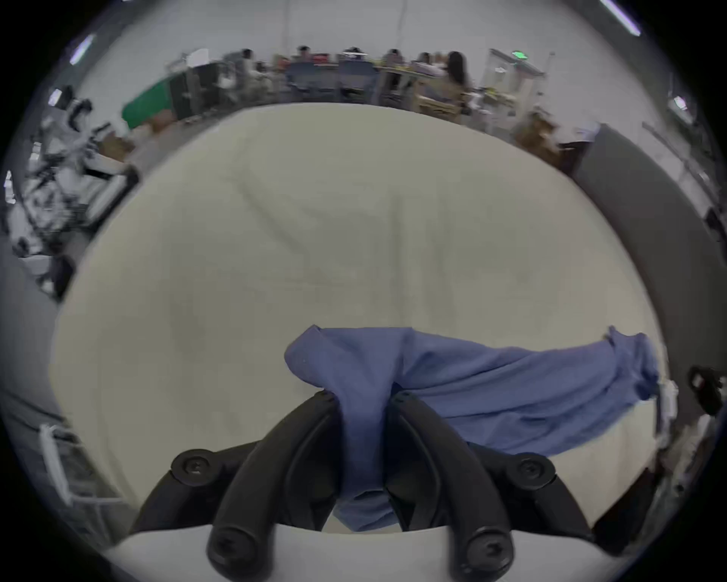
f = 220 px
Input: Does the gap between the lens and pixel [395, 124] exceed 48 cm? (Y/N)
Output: Y
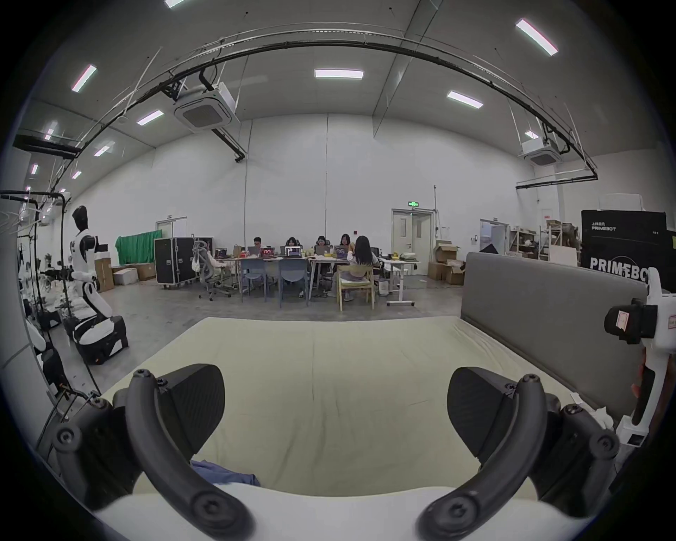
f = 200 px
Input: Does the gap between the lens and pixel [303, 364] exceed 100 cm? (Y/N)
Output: N
